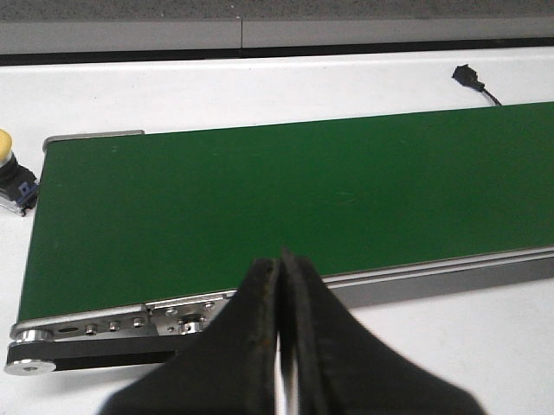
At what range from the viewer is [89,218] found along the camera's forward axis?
1.013 ft

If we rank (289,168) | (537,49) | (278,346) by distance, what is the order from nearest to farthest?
1. (278,346)
2. (289,168)
3. (537,49)

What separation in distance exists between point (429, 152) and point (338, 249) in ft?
0.435

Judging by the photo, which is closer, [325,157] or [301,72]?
[325,157]

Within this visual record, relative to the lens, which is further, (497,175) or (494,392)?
(497,175)

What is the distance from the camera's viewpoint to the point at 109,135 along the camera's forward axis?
35.5 cm

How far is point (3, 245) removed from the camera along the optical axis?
1.198ft

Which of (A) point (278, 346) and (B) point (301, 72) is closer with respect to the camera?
(A) point (278, 346)

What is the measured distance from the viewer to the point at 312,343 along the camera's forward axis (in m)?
0.072

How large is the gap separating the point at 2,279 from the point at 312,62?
1.326ft

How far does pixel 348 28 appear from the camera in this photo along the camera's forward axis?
0.529 metres

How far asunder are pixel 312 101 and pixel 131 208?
26.3cm

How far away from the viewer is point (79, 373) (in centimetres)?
31.1

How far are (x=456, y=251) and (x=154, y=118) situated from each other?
328mm

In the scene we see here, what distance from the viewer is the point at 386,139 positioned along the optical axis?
37.7cm

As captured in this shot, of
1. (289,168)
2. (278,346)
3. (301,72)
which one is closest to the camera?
(278,346)

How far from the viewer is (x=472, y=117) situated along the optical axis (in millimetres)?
402

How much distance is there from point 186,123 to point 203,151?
122mm

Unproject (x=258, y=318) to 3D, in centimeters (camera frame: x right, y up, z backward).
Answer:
(-0.4, -2.5, -8.1)

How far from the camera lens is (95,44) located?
497 mm

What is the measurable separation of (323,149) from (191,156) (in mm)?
112

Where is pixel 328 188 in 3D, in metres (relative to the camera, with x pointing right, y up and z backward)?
(0.041, 0.000, -0.341)

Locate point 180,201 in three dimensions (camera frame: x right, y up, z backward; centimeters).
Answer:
(-7.4, -1.0, -32.3)
